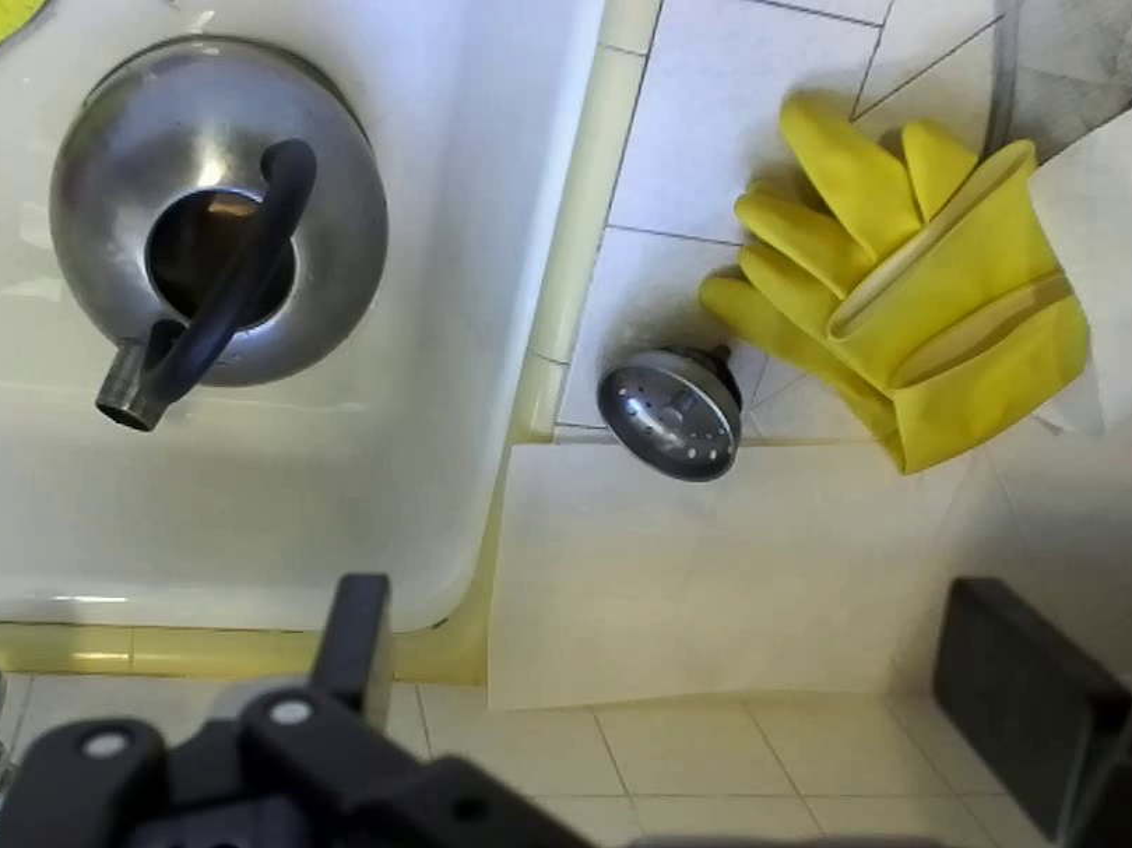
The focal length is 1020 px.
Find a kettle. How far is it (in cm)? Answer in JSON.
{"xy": [194, 148], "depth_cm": 52.4}
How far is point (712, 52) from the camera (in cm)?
46.6
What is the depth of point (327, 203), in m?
0.55
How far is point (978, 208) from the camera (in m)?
0.48
